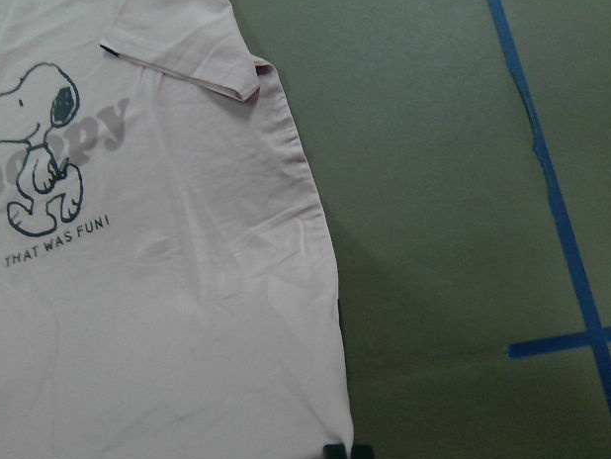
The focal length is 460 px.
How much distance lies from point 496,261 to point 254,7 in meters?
0.295

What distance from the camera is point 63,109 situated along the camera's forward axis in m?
0.416

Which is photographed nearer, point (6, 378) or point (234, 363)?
point (234, 363)

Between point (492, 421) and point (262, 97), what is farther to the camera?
point (262, 97)

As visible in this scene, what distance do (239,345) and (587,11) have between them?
36.3cm

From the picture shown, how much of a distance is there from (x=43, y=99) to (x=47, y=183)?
84 millimetres

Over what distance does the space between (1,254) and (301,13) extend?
13.38 inches

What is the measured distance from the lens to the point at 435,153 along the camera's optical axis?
35.0cm

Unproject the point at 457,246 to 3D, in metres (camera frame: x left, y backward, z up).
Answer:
(-0.111, -0.335, -0.013)

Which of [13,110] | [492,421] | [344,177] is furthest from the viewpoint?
[13,110]

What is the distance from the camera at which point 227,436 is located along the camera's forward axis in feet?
1.064

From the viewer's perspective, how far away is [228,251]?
35.5 cm

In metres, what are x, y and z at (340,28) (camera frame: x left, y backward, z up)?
(-0.030, -0.384, 0.170)

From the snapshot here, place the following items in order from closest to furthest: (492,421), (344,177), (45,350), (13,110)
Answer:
(492,421), (344,177), (45,350), (13,110)

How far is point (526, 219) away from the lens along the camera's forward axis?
0.327 m

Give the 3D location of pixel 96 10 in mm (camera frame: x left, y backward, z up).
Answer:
(198, -432, 208)

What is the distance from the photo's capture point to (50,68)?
431mm

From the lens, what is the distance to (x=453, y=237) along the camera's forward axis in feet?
1.104

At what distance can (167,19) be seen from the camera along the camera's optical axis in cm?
41.0

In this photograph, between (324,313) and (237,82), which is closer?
(324,313)

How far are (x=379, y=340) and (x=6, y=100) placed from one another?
16.15 inches

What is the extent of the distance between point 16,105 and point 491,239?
0.439m

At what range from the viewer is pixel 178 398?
343mm
